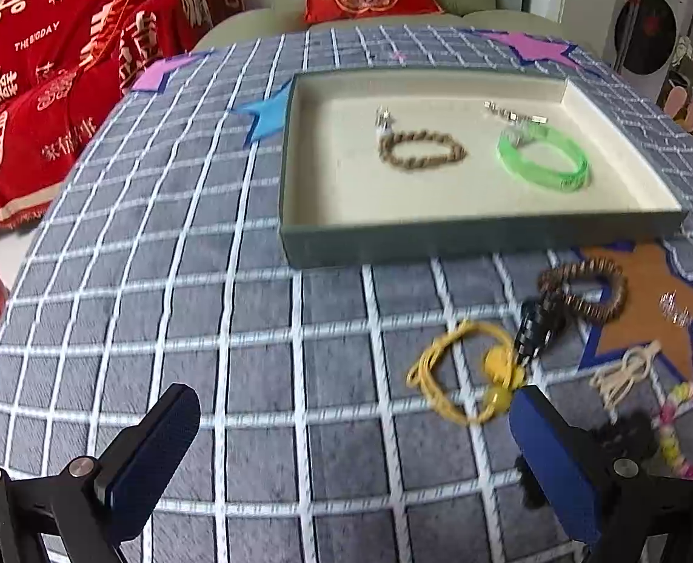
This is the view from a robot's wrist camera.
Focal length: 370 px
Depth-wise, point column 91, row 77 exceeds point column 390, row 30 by 31.2 cm.
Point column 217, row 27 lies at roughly 73.2 cm from the camera.
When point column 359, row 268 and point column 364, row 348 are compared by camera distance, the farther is point column 359, row 268.
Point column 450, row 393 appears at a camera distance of 16.4 cm.
